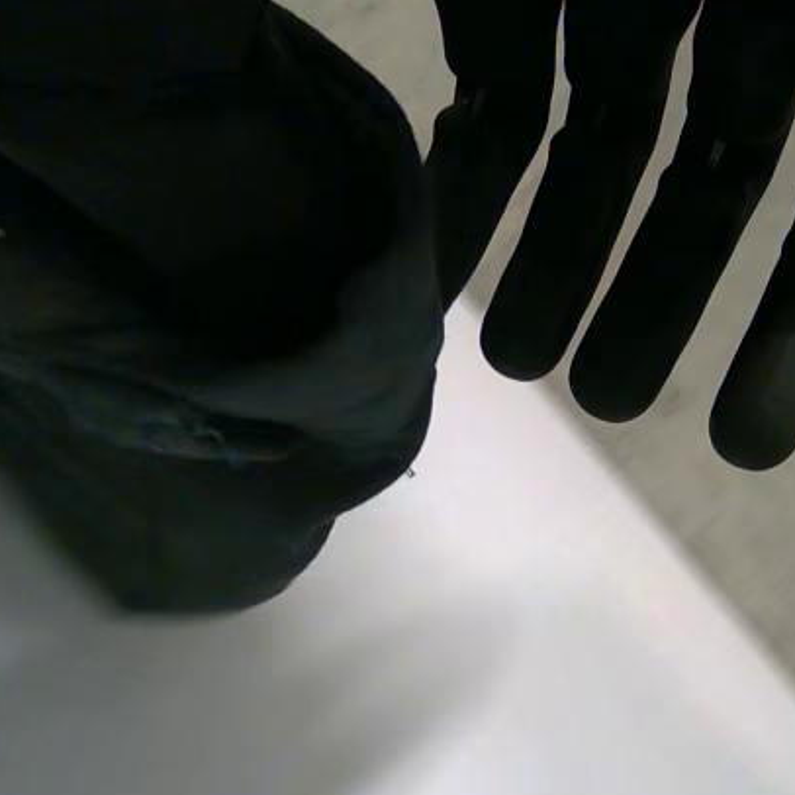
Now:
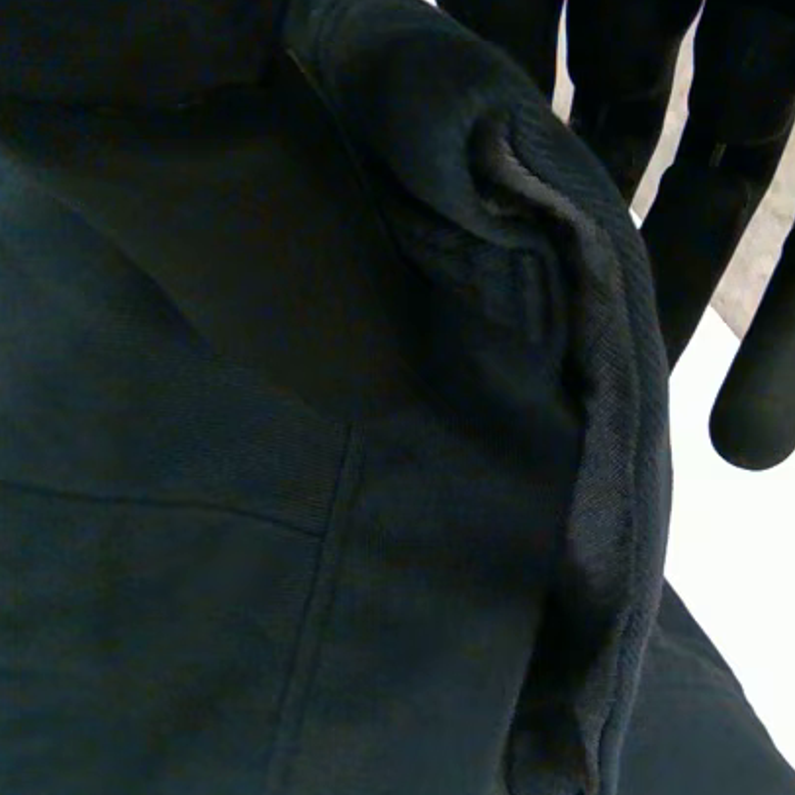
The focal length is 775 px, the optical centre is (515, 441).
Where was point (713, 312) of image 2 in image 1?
[558, 407]
